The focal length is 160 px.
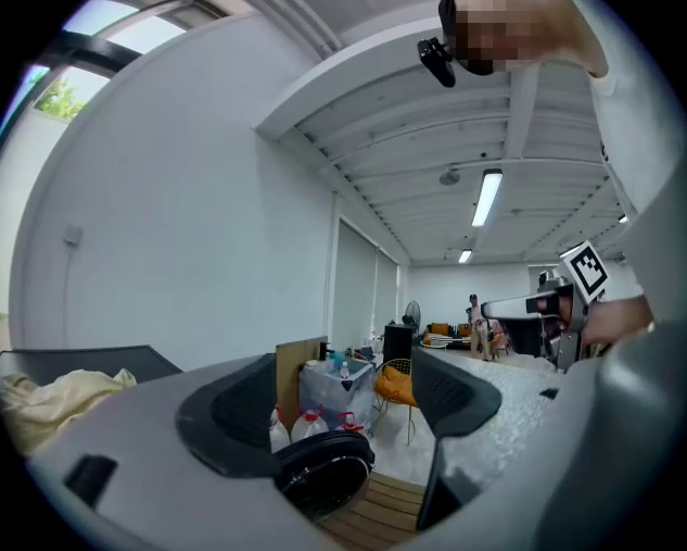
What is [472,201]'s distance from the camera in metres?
1.973

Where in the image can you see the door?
(322, 476)

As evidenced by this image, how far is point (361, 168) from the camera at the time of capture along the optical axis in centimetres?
181.3

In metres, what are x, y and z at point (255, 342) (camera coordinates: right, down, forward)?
(-0.635, 0.485, 1.063)

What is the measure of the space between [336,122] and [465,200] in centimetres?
208.7

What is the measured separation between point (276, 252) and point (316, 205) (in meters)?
0.746

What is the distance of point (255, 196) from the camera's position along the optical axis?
1091 mm

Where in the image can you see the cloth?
(52, 395)

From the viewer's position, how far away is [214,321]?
84.0cm

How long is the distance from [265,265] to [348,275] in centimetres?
157.1

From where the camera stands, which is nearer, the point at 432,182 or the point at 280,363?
the point at 280,363

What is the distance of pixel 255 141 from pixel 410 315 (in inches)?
141.80

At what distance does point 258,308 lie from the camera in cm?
111.2

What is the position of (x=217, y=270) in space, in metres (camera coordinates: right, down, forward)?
(-0.777, -0.032, 0.879)

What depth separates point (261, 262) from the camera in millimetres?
1142

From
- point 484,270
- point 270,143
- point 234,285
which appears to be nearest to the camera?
point 234,285

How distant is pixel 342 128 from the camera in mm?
1269

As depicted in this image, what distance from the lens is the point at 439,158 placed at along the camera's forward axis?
1.426 m

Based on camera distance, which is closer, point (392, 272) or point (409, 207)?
point (409, 207)
